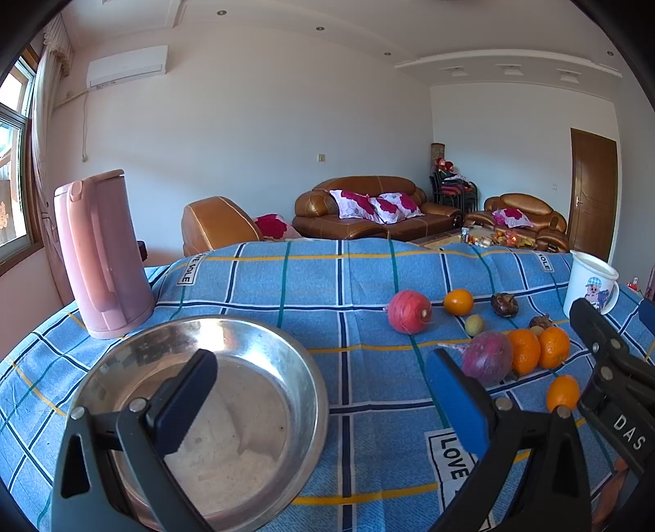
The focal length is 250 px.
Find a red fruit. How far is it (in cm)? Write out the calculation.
Location: (410, 309)
Edges: (409, 289), (409, 333)
Apparent size = 333 - 289 = 44 px
True size ~ 4.8 cm
Depth = focal length * true size / apparent size = 250 * 4.8 / 44 = 27.3 cm
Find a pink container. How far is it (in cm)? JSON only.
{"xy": [119, 292], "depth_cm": 25.9}
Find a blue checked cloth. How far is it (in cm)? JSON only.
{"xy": [376, 477], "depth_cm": 12.1}
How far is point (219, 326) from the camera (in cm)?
24.4
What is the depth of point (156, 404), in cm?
6.6
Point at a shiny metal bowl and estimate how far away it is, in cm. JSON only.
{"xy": [249, 453], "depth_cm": 14.4}
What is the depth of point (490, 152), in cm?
295.2
